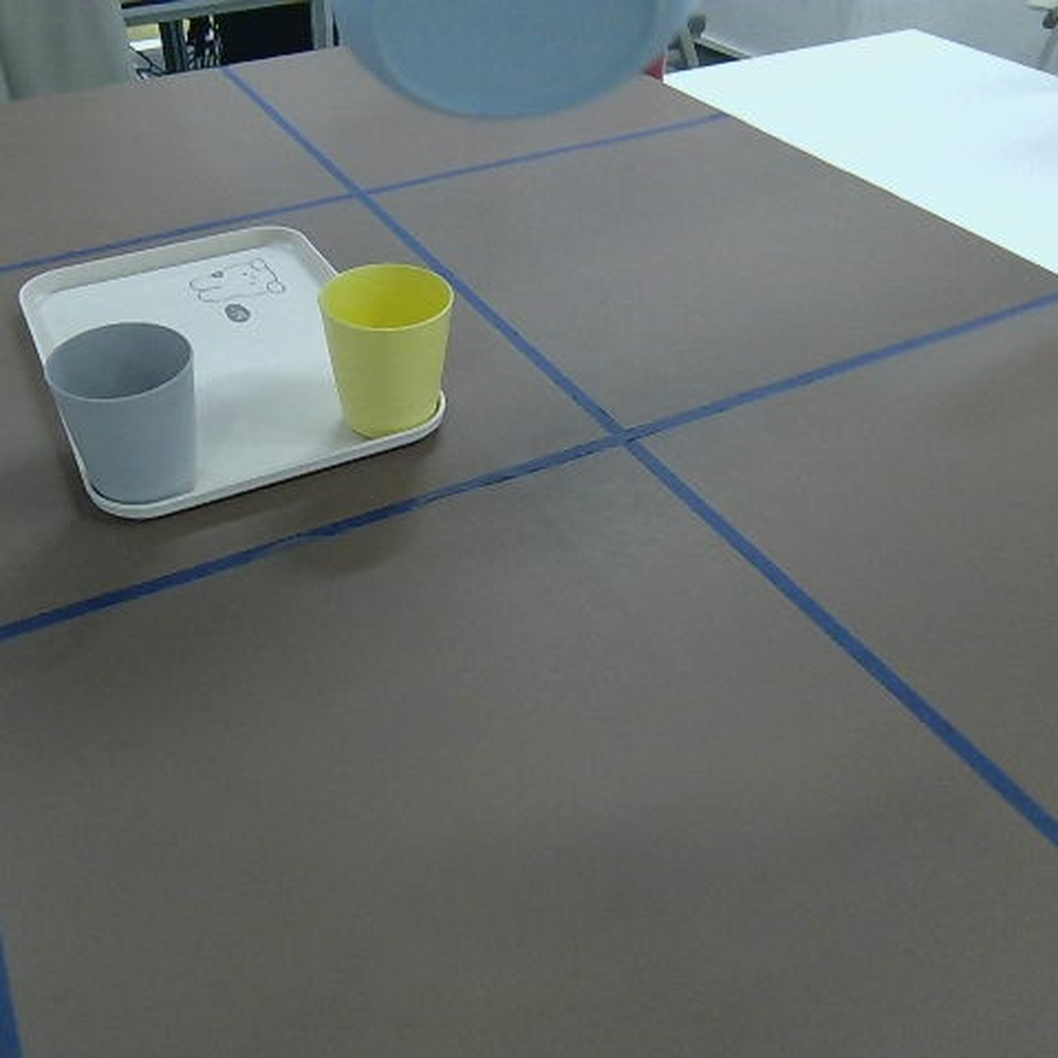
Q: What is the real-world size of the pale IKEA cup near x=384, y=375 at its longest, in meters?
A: 0.098 m
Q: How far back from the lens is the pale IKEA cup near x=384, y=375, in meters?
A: 0.576 m
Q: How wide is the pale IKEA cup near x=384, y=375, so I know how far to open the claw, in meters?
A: 0.069 m
